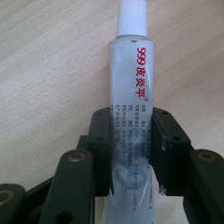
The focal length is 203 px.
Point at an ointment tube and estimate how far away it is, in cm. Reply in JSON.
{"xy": [133, 103], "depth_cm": 9.1}
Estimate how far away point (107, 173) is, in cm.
7.6
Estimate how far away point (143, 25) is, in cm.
9.1
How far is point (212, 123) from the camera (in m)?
0.133
